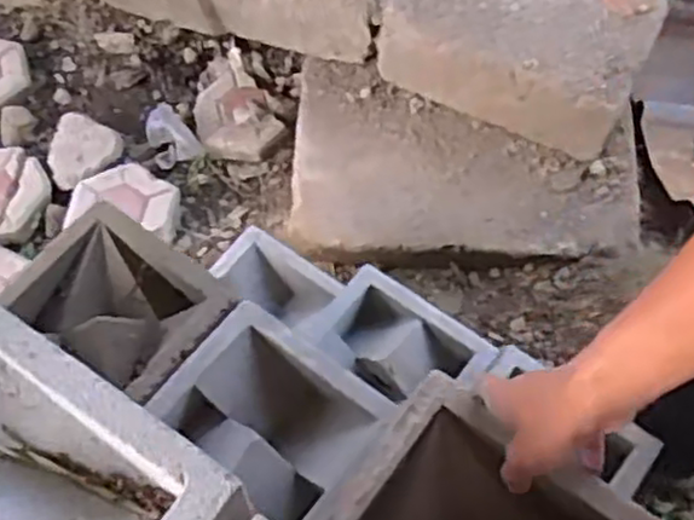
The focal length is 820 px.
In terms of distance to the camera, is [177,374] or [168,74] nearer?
[177,374]

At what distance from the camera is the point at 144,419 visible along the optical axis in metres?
0.435

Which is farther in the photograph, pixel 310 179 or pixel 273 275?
pixel 310 179

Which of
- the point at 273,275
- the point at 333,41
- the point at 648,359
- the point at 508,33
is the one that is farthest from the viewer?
the point at 333,41

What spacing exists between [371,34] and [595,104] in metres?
0.396

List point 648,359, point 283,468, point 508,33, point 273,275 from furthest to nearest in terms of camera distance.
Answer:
point 508,33, point 273,275, point 283,468, point 648,359

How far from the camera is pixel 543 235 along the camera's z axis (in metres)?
1.393

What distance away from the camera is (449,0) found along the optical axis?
1398 millimetres

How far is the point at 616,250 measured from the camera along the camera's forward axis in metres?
1.412

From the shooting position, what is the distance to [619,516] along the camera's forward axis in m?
0.604

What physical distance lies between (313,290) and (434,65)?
488 millimetres

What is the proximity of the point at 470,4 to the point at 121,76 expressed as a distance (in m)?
0.719

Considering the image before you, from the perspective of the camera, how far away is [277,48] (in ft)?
5.542

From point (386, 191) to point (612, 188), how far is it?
0.379 meters

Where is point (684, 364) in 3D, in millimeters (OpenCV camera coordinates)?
(188, 59, 471)

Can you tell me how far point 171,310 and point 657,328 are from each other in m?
0.509

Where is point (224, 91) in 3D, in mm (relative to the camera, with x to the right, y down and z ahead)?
(-250, -342, 1666)

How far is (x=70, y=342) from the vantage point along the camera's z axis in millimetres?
800

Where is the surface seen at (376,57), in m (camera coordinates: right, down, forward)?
(0.052, -0.363, 1.490)

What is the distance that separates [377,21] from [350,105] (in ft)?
0.577

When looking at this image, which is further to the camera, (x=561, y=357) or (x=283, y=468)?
(x=561, y=357)

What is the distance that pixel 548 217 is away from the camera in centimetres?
140.3

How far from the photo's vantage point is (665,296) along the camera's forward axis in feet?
1.465
